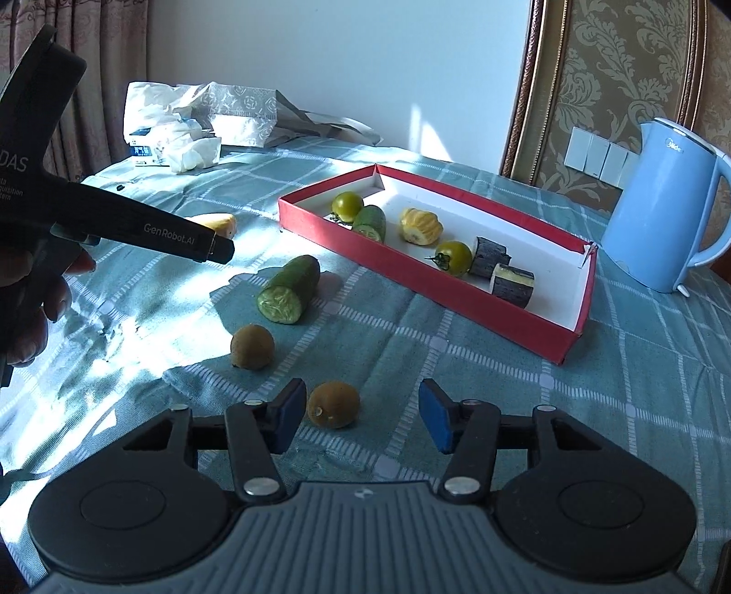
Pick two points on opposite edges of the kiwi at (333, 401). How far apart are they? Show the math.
Physical size ≈ 2.8 cm
Opposite edges: (333, 380), (333, 429)
Size in the image = 429 - 380 = 49 px
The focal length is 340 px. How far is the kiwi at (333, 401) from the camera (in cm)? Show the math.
Depth = focal length × physical size / size in the image = 340 × 2.8 / 49 = 19.4 cm
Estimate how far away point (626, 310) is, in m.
0.310
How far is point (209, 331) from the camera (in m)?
0.242
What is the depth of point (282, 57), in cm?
74.5
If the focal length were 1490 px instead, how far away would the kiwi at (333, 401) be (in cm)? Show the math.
Depth = focal length × physical size / size in the image = 1490 × 2.8 / 49 = 85.1 cm
